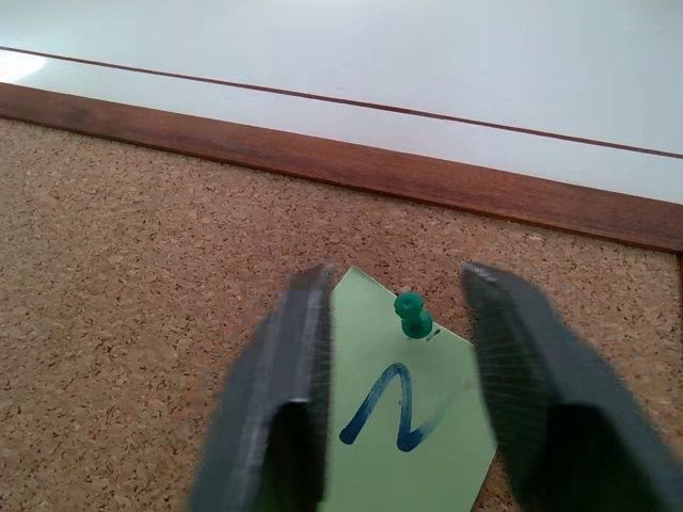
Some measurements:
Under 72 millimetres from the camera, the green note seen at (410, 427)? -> No
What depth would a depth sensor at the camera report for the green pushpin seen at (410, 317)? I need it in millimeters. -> It's about 104 millimetres away.
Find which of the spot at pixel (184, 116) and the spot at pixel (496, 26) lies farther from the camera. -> I'd go with the spot at pixel (496, 26).
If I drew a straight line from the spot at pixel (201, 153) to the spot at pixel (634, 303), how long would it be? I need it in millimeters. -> It's about 145 millimetres.
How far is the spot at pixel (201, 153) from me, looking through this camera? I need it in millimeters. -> The spot at pixel (201, 153) sits about 153 millimetres away.
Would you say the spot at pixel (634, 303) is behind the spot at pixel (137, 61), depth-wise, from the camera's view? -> No
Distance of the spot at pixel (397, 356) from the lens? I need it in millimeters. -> Looks like 111 millimetres.
